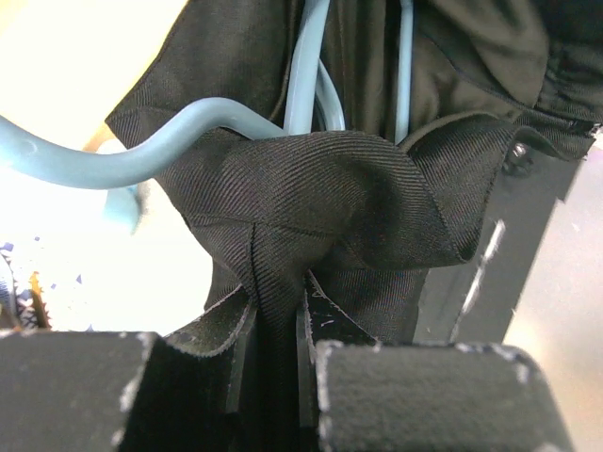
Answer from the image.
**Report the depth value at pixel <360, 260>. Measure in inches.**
5

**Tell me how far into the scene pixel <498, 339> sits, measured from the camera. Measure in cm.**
41

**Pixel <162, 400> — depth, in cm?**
3

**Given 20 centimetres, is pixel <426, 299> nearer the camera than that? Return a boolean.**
false

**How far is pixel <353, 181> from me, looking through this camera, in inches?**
4

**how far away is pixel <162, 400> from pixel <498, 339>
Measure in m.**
0.46

